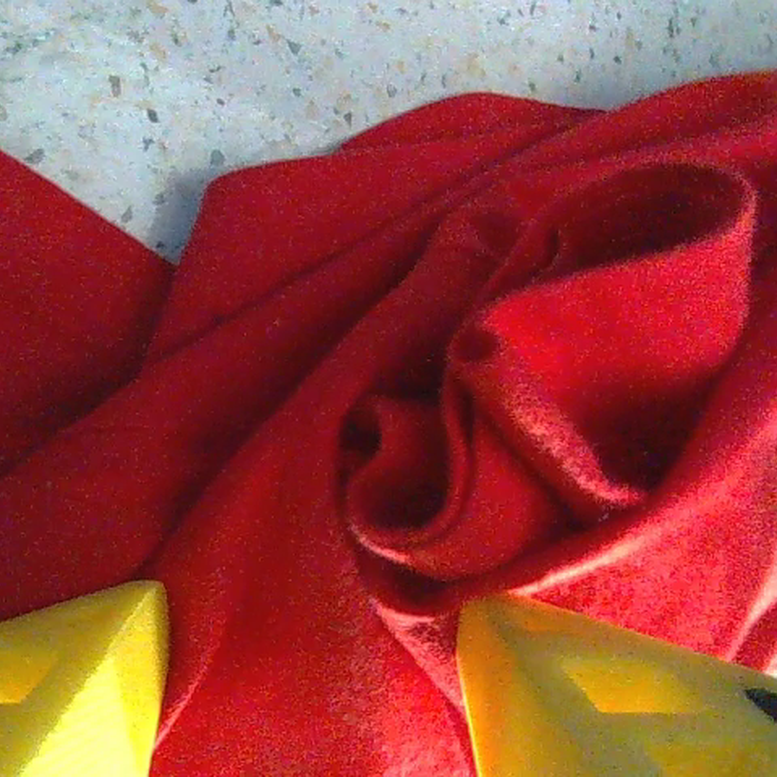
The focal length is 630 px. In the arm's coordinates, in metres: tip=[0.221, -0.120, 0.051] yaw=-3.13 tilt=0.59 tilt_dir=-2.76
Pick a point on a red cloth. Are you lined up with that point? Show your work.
Red cloth: at (619, 347)
Going straight down, the gripper lands at: (312, 619)
Gap right in the picture ≈ 0.042 m
Gap up in the picture ≈ 0.039 m
Picture right, in the arm's axes = (cos(yaw), sin(yaw)) = (cos(-3.13), sin(-3.13)) = (-1.000, -0.012)
Picture up, in the arm's axes = (-sin(yaw), cos(yaw)) = (0.012, -1.000)
Move = gap right × picture right + gap up × picture up = 0.042 × (-1.000, -0.012) + 0.039 × (0.012, -1.000) = (-0.042, -0.040) m
New position = tip + move = (0.221, -0.120) + (-0.042, -0.040) = (0.179, -0.160) m
Length of the move = √((-0.042)² + (-0.040)²) = 0.058 m
Lined up (within 0.02 m)? 0.058 ≥ 0.02, so no
